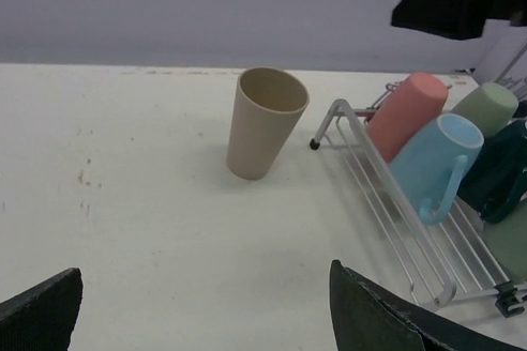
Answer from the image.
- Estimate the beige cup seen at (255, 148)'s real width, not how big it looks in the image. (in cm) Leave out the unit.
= 7.5
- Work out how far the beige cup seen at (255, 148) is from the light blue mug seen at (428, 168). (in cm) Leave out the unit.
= 20.5
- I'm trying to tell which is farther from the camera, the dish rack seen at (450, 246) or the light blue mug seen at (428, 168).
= dish rack
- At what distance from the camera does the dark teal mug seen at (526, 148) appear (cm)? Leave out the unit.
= 48.8
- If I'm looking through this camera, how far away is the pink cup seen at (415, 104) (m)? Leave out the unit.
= 0.515
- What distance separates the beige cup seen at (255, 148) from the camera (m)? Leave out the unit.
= 0.515
